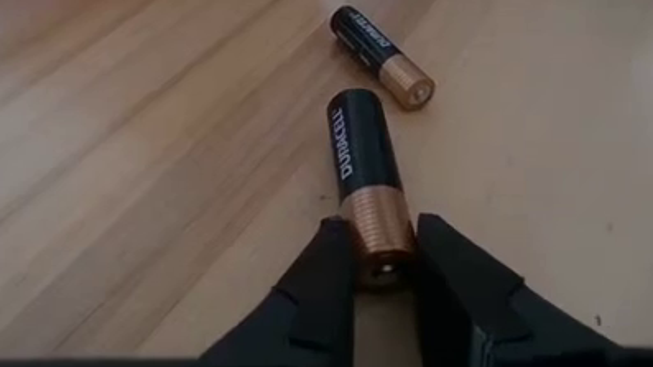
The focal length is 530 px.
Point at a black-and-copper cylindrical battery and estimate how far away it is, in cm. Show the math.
Position in the image: (375, 213)
Edge pixels: (340, 195), (400, 181)
Size in pixels = √((400 - 340)² + (195 - 181)²) = 62 px
Actual size ≈ 1.3 cm
Distance from the camera = focal length · actual size / size in pixels = 530 · 1.3 / 62 = 11.1 cm
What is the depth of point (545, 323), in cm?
6.4
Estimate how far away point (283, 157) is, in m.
0.134
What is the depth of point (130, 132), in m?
0.142
